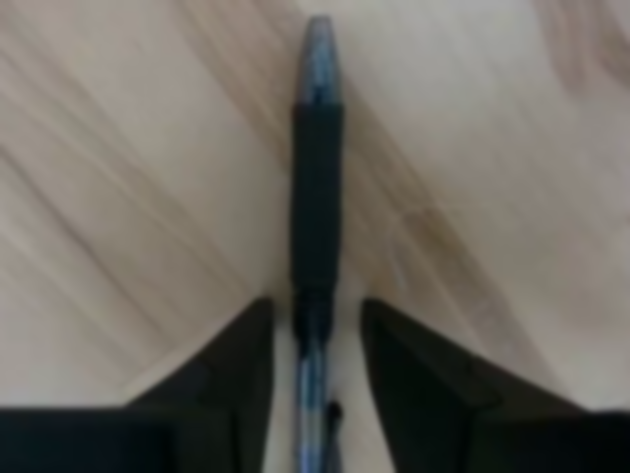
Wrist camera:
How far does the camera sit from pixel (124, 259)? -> Pixel (124, 259) sits about 8.4 cm away.
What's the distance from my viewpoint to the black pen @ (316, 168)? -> About 7.9 cm.
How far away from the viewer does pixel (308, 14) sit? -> 7.5 cm.
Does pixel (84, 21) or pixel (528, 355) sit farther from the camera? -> My answer is pixel (528, 355).
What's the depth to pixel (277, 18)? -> Somewhere near 7.5 cm.
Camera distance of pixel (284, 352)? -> Depth: 9.4 cm.
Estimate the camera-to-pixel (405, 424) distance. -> 8.0 cm.
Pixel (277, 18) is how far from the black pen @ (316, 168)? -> Roughly 2.6 cm in a straight line.
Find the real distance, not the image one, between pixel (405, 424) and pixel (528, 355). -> ~3.4 cm
